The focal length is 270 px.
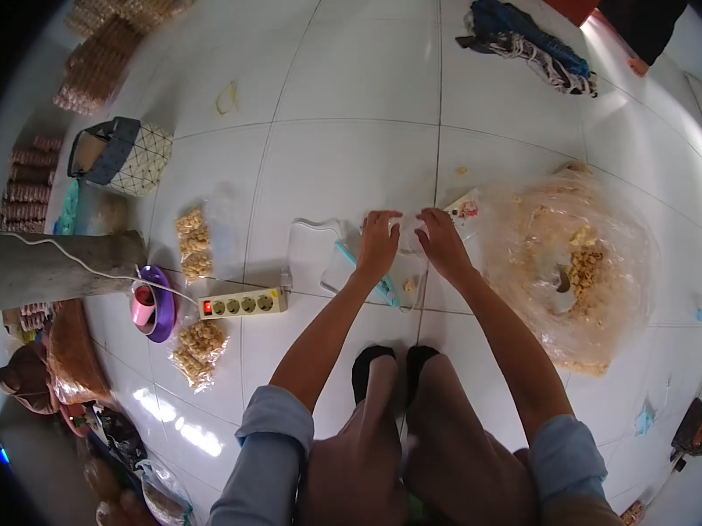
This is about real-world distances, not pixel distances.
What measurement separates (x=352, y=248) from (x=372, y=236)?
11.8cm

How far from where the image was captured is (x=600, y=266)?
40.1cm

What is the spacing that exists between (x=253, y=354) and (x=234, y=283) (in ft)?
0.564

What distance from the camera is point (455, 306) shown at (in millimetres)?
500

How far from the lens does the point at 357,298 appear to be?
371 mm

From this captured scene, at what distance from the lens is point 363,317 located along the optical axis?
0.530 m

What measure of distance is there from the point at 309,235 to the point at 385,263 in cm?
20.8

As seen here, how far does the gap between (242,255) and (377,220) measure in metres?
0.331

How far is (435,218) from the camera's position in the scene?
0.425 meters

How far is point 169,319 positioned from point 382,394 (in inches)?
23.85

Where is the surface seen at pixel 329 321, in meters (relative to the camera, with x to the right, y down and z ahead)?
(-0.028, 0.074, 0.337)

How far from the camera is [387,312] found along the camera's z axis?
1.712 feet

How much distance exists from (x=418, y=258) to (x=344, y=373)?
0.276 meters

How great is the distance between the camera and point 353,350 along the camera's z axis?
0.528 metres

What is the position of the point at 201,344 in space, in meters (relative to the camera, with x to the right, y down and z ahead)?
(-0.362, 0.190, 0.553)

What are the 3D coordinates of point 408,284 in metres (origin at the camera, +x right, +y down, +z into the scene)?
(0.113, 0.041, 0.517)

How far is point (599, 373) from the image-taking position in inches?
15.76

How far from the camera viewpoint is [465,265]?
0.387 metres
